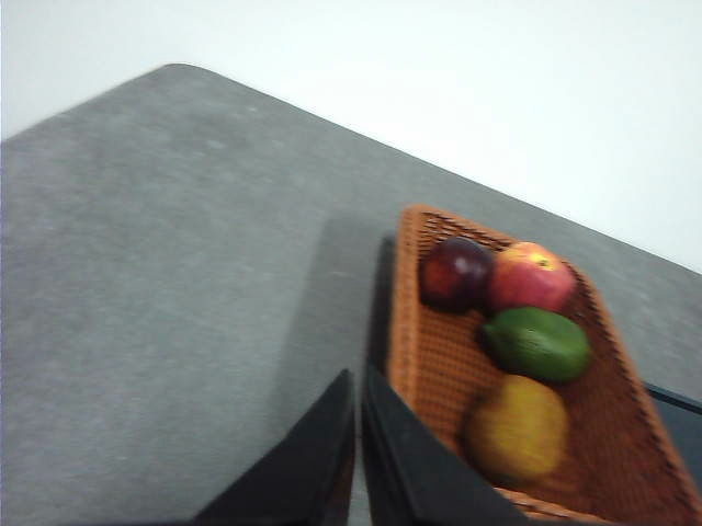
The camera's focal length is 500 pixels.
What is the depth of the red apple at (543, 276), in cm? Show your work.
Actual span ≈ 7.1 cm
Endpoints: (491, 276), (575, 277)
Span in pixels = √((575 − 491)² + (277 − 276)²) = 84 px
Distance from the camera = focal length × actual span ÷ span in pixels = 500 × 7.1 ÷ 84 = 42.3 cm
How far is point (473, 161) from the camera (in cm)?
74.7
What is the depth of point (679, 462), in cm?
30.8
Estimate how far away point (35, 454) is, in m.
0.233
